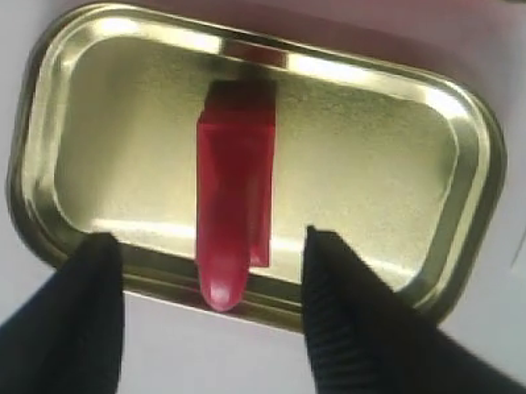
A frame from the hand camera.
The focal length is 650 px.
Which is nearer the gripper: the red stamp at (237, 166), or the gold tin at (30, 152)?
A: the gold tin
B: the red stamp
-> B
